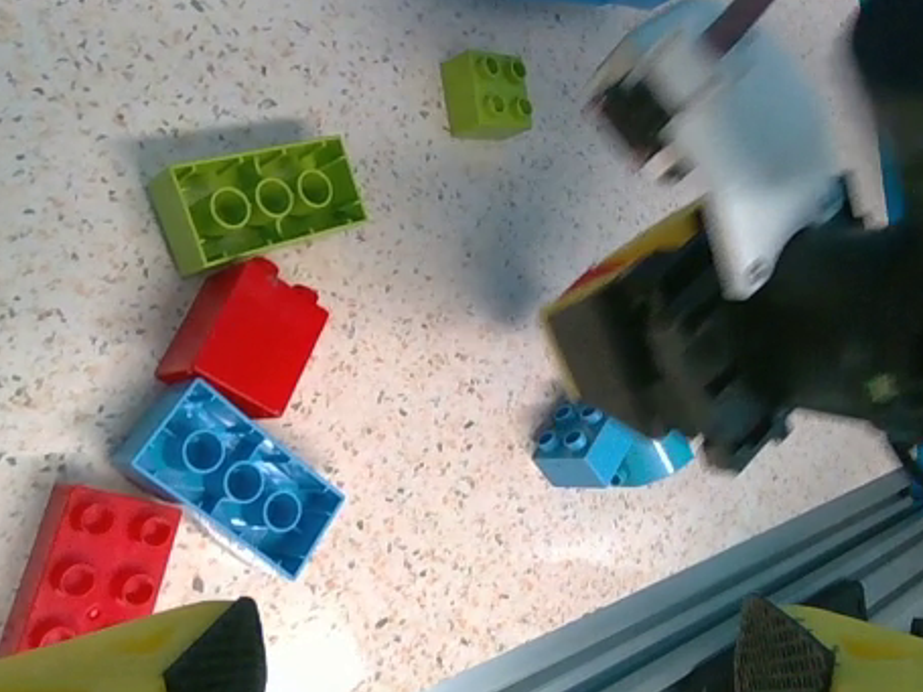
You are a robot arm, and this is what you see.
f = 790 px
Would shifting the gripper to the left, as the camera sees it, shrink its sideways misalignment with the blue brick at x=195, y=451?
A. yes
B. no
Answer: A.
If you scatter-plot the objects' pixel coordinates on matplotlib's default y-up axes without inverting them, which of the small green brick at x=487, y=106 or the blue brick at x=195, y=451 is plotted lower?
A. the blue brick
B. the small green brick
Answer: B.
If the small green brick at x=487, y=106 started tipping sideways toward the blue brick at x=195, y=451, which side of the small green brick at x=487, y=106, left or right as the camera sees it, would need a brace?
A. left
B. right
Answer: A.
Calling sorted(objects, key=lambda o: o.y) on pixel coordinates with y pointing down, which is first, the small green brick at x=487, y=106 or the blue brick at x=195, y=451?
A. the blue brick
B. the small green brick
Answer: B.
